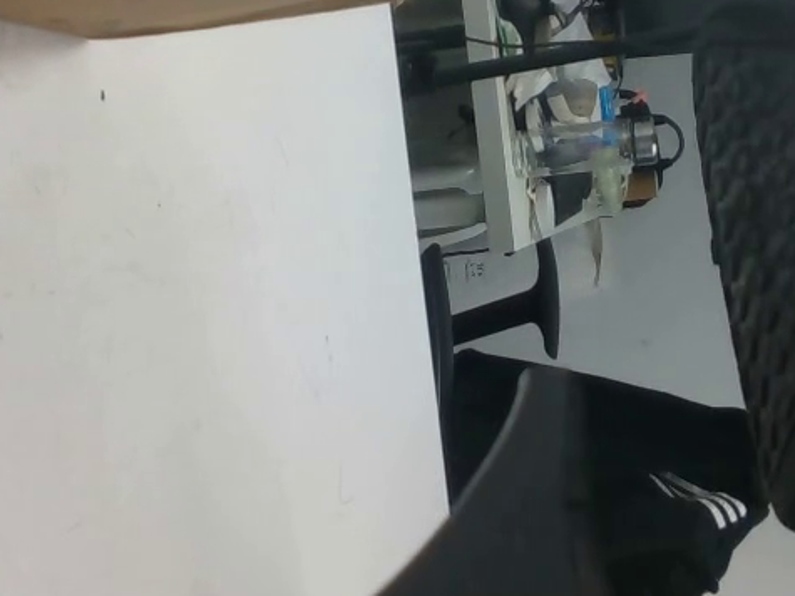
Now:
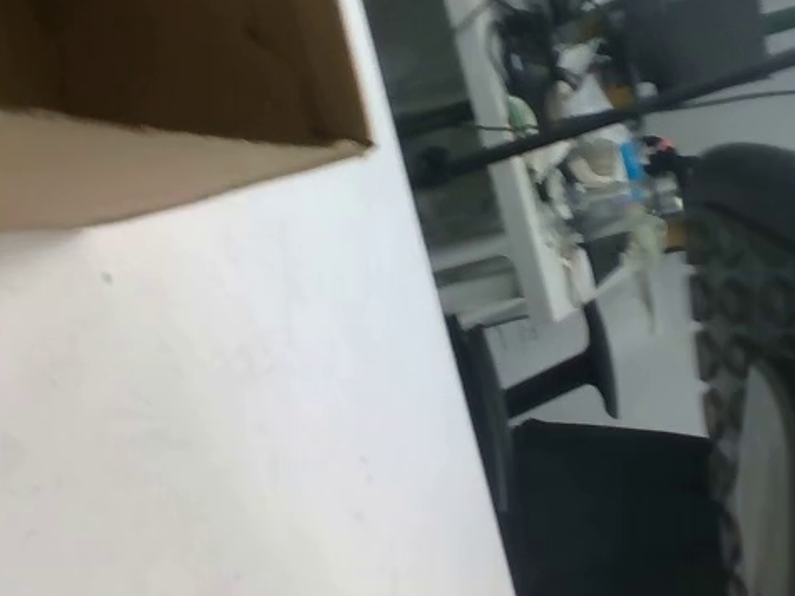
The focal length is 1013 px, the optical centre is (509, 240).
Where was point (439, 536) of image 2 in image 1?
[387, 431]
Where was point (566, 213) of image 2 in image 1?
[539, 145]
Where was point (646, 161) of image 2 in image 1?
[618, 112]
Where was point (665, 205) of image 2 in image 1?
[640, 149]
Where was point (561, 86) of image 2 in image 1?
[551, 20]
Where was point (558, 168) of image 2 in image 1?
[537, 98]
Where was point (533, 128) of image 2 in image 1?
[519, 48]
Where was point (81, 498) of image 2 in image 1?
[55, 314]
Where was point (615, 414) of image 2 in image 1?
[553, 353]
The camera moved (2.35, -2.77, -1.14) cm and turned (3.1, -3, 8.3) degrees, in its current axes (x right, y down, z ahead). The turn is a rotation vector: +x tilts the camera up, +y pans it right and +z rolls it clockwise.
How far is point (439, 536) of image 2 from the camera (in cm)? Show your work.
Match in image 1: (387, 431)
Lens distortion: small
Without the rotation = (387, 431) rotated by (-3.1, 3, -8.3) degrees = (472, 499)
Shift in y = 499 - 536 = -37 px
Pixels from centre = 499 - 240 = 259 px
Depth = (focal length * move down - pixels from centre * move ahead) / shift = (1013 * (-2.77) - 259 * (-1.14)) / (-37) = (-2806.01 - (-295.26)) / (-37) = -2510.75 / (-37) = 67.9 cm
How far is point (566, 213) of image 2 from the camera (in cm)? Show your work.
Match in image 1: (539, 145)
Lens distortion: small
Without the rotation = (539, 145) rotated by (-3.1, 3, -8.3) degrees = (582, 193)
Shift in y = 193 - 213 = -20 px
Pixels from centre = 193 - 240 = -47 px
Depth = (focal length * move down - pixels from centre * move ahead) / shift = (1013 * (-2.77) - (-47) * (-1.14)) / (-20) = (-2806.01 - 53.58) / (-20) = -2859.59 / (-20) = 143.0 cm
